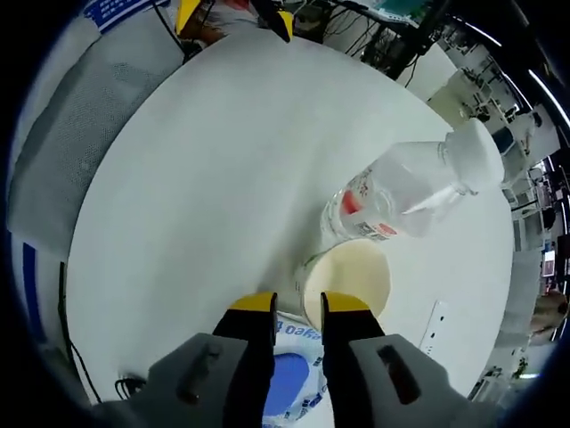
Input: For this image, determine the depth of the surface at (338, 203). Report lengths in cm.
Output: I'd say 15.0 cm.
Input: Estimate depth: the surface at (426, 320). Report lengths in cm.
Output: Around 19.8 cm.
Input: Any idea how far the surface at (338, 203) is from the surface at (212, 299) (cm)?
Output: Best guess: 15.3 cm.
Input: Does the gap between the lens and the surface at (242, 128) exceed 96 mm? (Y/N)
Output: Y
